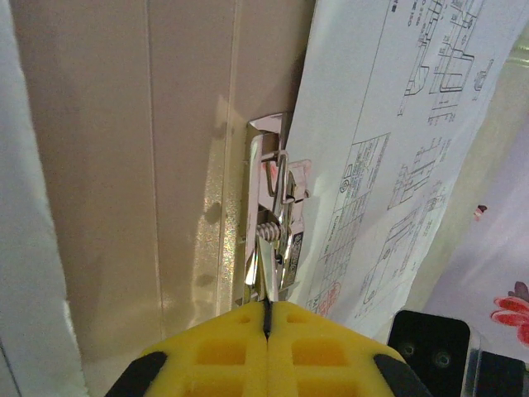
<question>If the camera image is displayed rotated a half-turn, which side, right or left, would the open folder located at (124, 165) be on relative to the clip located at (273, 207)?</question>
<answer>right</answer>
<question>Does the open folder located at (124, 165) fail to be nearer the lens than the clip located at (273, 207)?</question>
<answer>no</answer>
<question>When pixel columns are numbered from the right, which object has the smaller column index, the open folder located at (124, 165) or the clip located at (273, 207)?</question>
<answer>the clip</answer>
